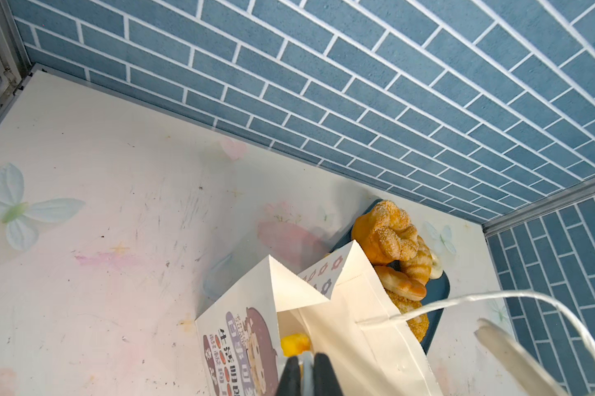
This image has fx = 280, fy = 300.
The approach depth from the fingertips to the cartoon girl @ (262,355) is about 7.4 centimetres.
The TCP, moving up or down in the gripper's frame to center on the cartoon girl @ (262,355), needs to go 9.5 centimetres down.
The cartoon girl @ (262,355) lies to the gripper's left.
